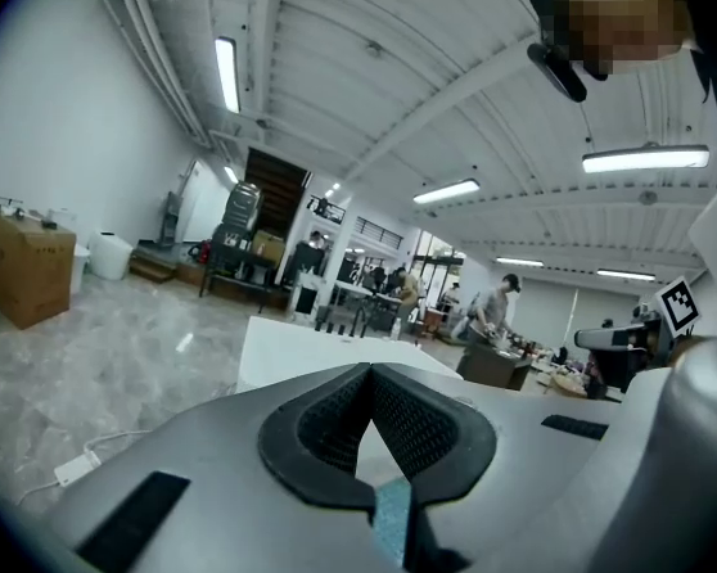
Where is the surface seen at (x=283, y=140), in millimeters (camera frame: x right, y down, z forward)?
(-1341, -2506, 2719)

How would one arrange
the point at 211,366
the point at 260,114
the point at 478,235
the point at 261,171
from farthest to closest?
the point at 478,235, the point at 261,171, the point at 260,114, the point at 211,366

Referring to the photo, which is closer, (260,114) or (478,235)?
(260,114)

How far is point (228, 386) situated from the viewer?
1.220m

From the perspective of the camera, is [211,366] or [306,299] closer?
[211,366]

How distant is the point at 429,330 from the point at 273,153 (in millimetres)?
5391

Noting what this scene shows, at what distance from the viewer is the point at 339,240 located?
11.706ft

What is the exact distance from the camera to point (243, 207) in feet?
9.755

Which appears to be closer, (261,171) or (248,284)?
(248,284)

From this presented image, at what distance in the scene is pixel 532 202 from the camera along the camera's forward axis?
6.270 ft

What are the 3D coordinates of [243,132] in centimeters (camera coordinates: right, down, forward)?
(-205.4, -262.8, 250.8)

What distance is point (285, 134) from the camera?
2508 mm

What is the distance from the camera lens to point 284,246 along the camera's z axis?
10.760 ft

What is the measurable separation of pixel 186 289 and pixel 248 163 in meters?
2.636

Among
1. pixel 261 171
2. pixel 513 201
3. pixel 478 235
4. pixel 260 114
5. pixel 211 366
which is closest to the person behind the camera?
pixel 211 366

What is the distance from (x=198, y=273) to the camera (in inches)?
106.65

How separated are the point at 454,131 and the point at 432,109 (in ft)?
1.565

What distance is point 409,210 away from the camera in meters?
4.038

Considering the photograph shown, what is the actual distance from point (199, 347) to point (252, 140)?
322.8 cm

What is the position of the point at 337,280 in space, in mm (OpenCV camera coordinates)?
(-416, -111, 3786)

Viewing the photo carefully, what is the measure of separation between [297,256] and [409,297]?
2227mm

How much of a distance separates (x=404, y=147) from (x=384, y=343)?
2.439 meters

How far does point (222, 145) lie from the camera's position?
272.0 cm
